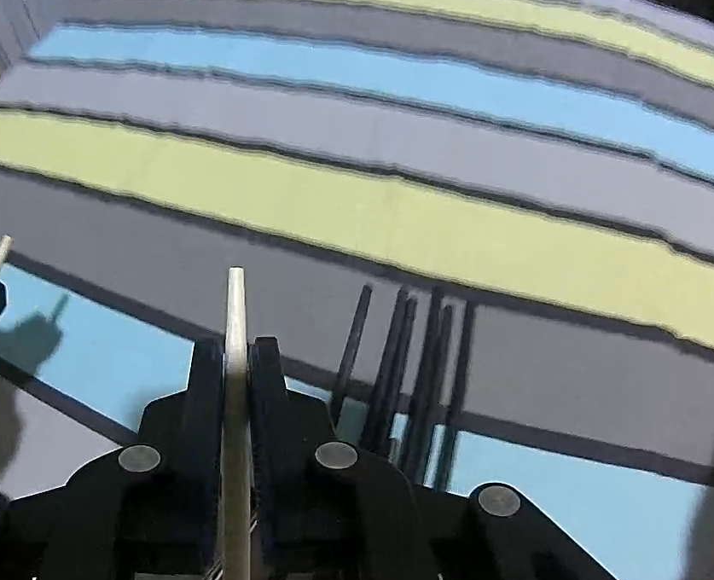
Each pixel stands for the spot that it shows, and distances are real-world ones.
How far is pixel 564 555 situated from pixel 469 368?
132 mm

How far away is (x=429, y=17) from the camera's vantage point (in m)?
0.318

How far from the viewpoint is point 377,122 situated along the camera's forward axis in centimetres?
26.4

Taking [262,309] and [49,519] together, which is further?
[262,309]

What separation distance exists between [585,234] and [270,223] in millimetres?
146

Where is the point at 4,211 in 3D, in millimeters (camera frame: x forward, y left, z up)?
(237, 190, 39)

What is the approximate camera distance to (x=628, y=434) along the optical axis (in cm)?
17.9

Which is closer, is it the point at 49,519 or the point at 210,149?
the point at 49,519

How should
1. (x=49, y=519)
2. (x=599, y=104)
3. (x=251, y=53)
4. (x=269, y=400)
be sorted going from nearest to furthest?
(x=49, y=519) → (x=269, y=400) → (x=599, y=104) → (x=251, y=53)

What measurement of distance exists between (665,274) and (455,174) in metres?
0.114

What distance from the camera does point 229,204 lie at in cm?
23.8

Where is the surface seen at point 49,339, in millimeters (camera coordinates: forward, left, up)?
(202, 132, -25)

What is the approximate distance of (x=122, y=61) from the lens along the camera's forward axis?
11.92 inches

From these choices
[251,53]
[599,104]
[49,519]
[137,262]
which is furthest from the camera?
[251,53]

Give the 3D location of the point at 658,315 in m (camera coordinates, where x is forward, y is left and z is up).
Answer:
(0.203, -0.134, -0.015)

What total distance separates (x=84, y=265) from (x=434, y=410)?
0.167 metres

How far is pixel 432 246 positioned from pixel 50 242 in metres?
0.183

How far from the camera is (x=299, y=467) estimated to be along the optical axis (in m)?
0.083

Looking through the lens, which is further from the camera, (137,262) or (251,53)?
(251,53)

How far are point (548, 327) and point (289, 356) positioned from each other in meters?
0.104

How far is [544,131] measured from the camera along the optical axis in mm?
258

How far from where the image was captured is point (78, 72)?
30.0 cm

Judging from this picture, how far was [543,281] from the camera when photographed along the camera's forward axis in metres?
0.214
